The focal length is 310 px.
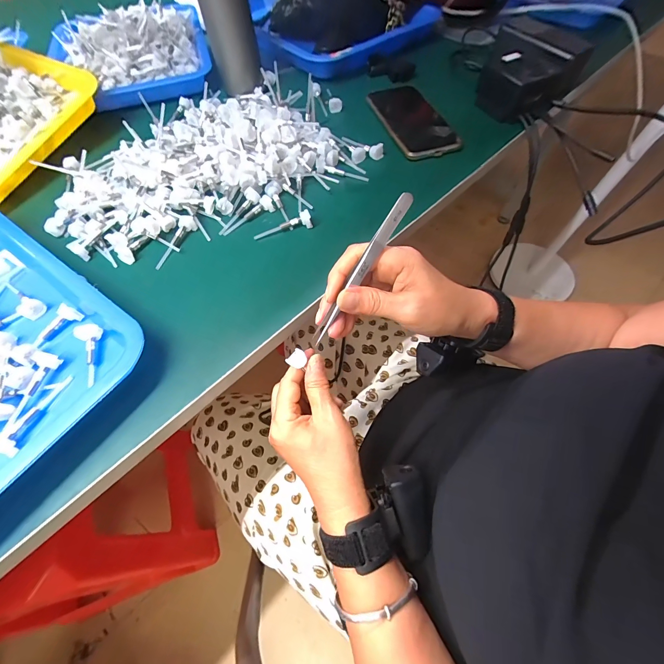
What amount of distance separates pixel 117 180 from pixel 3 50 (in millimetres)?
297

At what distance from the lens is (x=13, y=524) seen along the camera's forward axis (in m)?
0.214

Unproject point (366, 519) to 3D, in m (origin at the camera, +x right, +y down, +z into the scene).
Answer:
(0.026, 0.143, 0.236)

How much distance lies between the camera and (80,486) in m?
0.226

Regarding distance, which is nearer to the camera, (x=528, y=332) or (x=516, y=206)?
(x=528, y=332)

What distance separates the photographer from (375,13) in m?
0.489

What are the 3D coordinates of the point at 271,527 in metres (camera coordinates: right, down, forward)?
(-0.079, 0.255, 0.405)

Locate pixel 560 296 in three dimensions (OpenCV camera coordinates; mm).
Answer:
(843, -132, 1149)

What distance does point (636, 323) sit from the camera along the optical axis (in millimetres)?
290

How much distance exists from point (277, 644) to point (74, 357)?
854 millimetres

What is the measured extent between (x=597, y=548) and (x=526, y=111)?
499 millimetres

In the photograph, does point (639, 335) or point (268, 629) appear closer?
point (639, 335)

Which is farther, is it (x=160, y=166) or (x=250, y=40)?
(x=250, y=40)

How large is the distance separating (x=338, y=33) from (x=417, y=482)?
27.78 inches

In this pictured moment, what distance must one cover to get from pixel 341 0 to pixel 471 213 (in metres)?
0.945

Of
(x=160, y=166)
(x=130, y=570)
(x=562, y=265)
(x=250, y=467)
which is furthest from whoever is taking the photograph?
(x=562, y=265)

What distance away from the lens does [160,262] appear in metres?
0.329

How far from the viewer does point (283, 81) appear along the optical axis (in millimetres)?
519

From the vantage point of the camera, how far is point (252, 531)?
16.61 inches

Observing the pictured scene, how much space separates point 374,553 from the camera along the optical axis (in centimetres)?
22.8

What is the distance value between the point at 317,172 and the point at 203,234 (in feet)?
0.518

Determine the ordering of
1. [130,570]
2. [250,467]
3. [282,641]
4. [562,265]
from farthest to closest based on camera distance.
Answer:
[562,265] > [282,641] > [130,570] > [250,467]

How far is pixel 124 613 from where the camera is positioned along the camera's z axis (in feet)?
2.540
